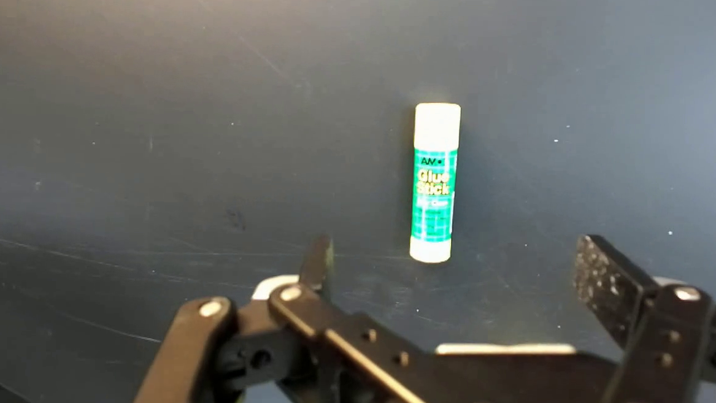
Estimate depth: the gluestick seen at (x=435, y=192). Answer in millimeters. The camera is 316 millimetres from the gluestick seen at (x=435, y=192).
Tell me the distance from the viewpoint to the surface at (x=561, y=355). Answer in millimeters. It's roughly 92 millimetres from the lens.
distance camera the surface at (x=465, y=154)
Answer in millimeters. Estimated at 339 millimetres.
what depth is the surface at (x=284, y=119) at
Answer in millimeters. Around 343 millimetres.
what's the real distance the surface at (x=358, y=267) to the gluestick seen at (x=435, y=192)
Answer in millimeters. Estimated: 99 millimetres.
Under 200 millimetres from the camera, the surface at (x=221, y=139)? no
